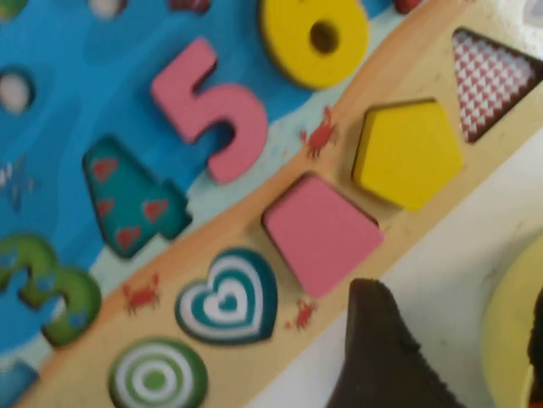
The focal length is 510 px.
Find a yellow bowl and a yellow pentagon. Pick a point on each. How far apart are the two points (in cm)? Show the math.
Yellow bowl: at (509, 340), depth ~ 16.9 cm
Yellow pentagon: at (407, 153), depth ~ 16.9 cm
Difference in the image plane ~ 6.9 cm
Depth difference = 16.9 - 16.9 = 0.0 cm
Distance = sqrt(difference in the image plane**2 + depth difference**2) = sqrt(6.9**2 + 0.0**2) = 6.9 cm
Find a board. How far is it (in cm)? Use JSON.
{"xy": [103, 59], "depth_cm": 15.9}
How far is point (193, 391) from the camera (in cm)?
18.7
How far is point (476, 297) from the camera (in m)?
0.192
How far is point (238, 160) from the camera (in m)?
0.163
